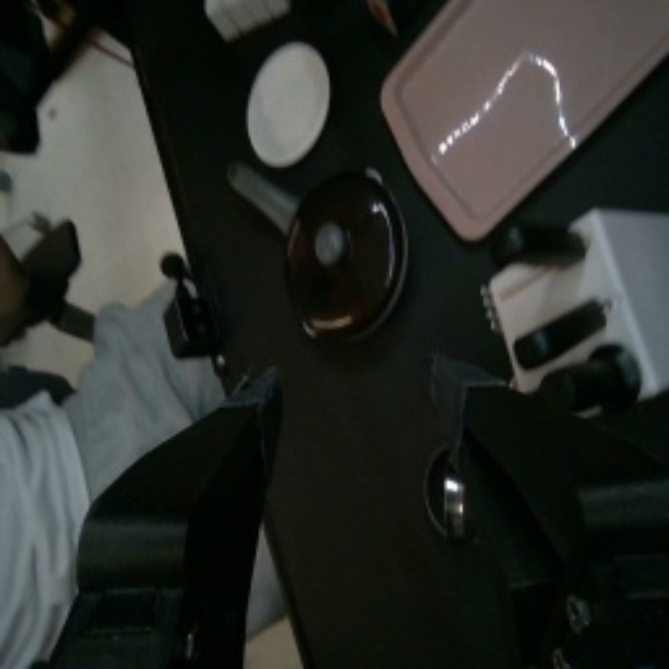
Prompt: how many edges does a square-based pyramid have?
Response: 8 edges

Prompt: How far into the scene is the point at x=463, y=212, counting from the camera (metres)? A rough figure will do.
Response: 0.35 metres from the camera.

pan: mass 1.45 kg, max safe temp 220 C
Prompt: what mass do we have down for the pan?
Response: 1.45 kg

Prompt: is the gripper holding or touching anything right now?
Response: It doesn't look like it's holding anything; the space between the jaws is empty.

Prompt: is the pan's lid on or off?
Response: On

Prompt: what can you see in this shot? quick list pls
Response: A lidded pan, a white oval dish, a pink board or tray, a white block with black handles or knobs, a shiny metal item, a dark table, the gripper jaws and part of a seated person.

